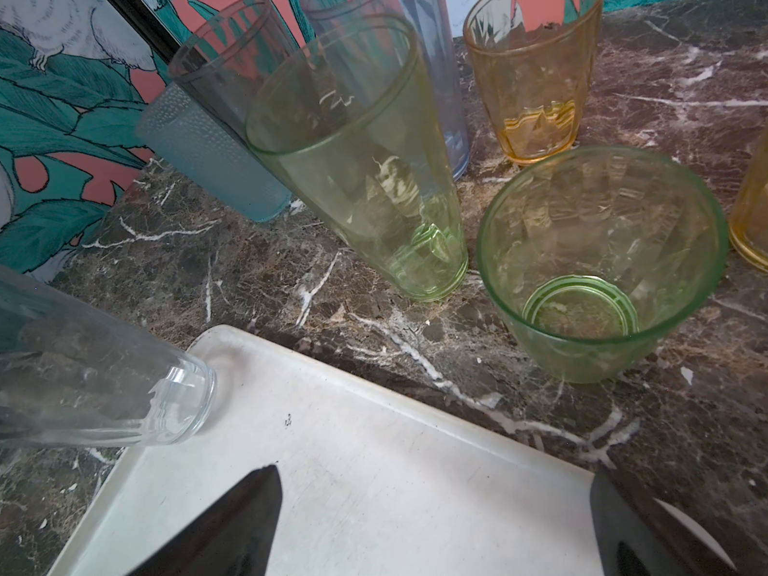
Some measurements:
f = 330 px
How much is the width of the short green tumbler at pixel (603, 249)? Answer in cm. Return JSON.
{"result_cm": 8.3}
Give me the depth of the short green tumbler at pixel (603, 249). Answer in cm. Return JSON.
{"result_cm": 17.8}
